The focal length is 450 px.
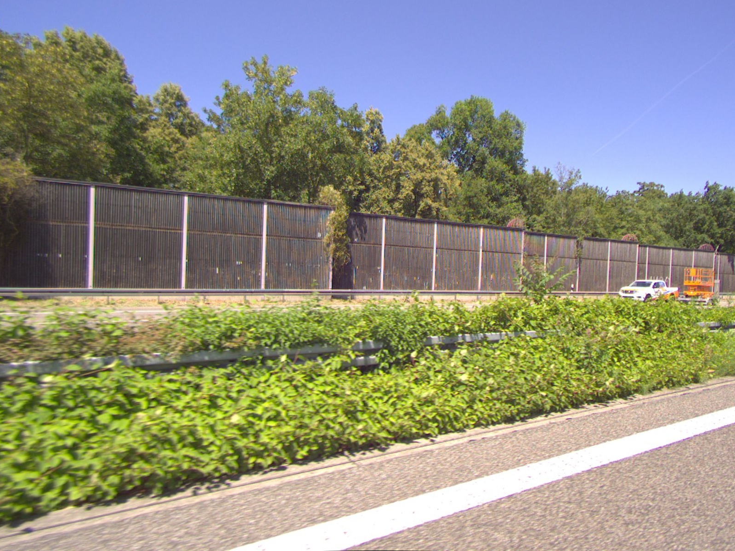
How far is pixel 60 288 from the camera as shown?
19.1 meters

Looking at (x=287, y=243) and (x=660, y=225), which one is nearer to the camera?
(x=287, y=243)

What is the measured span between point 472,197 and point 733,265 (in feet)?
126

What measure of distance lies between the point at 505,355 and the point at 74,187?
22.3 metres

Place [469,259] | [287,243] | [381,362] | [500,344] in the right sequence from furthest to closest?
[469,259] > [287,243] > [500,344] > [381,362]

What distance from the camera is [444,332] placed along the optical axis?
6.02 metres

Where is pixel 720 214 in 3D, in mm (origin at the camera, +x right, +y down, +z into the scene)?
(44078, -7349, 55050)

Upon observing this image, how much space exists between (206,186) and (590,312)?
26081 millimetres

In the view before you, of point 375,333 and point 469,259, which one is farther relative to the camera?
point 469,259

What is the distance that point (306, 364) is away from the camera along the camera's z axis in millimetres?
4632

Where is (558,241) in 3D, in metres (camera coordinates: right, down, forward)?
(16.64, -2.85, 38.73)

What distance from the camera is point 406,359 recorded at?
5.66 meters

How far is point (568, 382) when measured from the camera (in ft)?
18.3

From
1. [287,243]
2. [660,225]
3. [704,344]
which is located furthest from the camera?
[660,225]

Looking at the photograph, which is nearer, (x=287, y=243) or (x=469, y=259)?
(x=287, y=243)

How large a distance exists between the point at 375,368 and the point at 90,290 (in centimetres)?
1839

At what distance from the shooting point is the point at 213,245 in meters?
24.1

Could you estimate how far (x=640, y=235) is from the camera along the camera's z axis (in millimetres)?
50650

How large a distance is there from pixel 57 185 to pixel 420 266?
816 inches

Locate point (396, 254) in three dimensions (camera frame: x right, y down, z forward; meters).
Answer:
(1.96, -1.39, 30.46)

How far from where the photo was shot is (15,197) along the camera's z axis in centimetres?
2023

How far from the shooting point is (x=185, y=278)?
23.6 metres

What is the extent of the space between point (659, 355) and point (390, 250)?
23.5 m
